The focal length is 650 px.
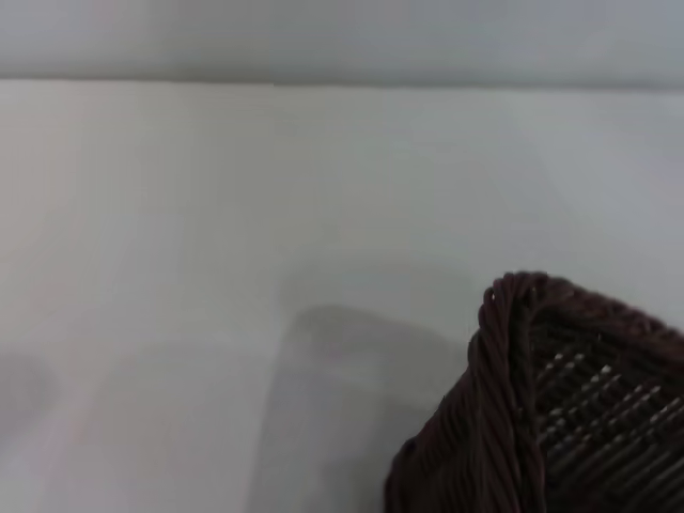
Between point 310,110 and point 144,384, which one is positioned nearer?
point 144,384

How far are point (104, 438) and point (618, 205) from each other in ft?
0.89

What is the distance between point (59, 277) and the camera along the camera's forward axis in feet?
0.90

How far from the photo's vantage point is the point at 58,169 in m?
0.30

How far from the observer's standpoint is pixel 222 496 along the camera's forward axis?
23.1 cm

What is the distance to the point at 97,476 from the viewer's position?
9.09 inches

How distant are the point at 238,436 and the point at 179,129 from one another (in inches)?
6.41

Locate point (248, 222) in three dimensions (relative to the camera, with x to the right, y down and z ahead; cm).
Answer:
(-4.1, -1.7, 30.8)

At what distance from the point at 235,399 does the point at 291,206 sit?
0.10 meters

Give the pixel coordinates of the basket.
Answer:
(534, 397)

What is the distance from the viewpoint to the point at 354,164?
0.34 meters

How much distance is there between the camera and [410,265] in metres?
0.30

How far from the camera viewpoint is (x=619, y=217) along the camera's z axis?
33.9cm

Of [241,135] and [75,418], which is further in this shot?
[241,135]

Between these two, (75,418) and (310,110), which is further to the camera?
(310,110)

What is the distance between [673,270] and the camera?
1.040 ft

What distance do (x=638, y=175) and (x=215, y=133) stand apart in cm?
22.9

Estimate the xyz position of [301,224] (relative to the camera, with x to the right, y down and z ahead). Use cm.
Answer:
(-1.6, -1.7, 31.3)
